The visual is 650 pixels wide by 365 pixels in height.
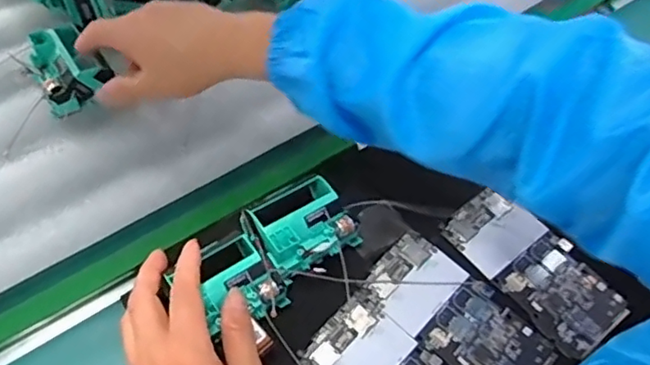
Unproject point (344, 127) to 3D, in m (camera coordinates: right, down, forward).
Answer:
(0.013, -0.037, 0.402)

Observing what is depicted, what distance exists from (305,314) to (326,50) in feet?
0.587

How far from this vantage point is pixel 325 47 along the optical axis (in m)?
0.358

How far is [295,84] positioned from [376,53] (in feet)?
0.181

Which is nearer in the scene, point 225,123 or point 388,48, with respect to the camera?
point 388,48

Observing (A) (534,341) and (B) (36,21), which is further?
(B) (36,21)

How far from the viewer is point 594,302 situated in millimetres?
439

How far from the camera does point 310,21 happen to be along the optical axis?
0.359 meters

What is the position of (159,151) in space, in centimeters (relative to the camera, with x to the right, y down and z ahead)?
(-13.7, -2.5, 47.3)

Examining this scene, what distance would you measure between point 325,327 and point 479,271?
0.125 meters

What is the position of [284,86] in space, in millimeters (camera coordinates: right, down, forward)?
(-28, -64, 389)

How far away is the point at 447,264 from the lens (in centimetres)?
44.0

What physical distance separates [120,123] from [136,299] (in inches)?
6.82

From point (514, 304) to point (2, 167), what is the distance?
15.87 inches

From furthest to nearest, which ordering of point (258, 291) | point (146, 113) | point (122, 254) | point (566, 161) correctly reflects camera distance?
point (146, 113) > point (122, 254) > point (258, 291) > point (566, 161)

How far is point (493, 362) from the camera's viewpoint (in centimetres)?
40.6

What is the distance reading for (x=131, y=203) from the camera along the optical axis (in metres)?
0.446

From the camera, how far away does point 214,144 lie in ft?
1.606

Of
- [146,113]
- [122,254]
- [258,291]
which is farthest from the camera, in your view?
[146,113]

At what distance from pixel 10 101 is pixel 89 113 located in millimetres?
69

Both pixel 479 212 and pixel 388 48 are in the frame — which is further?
pixel 479 212

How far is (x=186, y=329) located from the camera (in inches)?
13.11

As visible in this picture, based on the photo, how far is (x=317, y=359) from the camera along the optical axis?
390 mm
